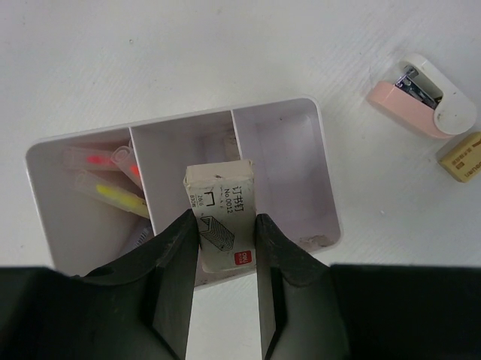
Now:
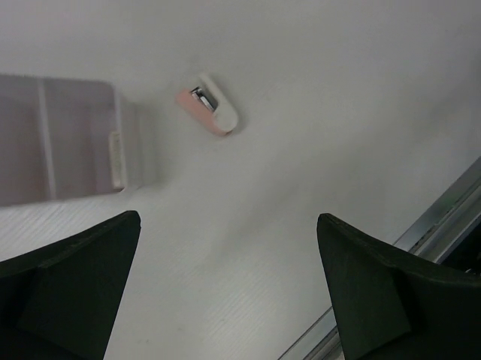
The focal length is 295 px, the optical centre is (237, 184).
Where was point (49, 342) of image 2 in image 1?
on the gripper
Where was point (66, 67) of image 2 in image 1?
[226, 81]
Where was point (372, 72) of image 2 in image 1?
out of view
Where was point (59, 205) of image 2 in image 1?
hidden
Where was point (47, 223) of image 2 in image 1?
hidden
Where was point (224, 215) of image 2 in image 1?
[444, 246]
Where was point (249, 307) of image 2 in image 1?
out of view
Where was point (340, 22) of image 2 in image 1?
out of view
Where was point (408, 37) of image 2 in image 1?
out of view
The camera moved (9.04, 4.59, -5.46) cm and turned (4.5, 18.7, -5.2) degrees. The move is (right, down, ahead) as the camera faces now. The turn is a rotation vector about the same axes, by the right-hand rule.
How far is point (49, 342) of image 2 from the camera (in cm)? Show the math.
Match in image 1: it moves with the camera, so can't triangulate
Depth ≈ 8.0 cm
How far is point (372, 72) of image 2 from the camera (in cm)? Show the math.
Match in image 1: out of view, so can't triangulate
Depth ≈ 33.1 cm
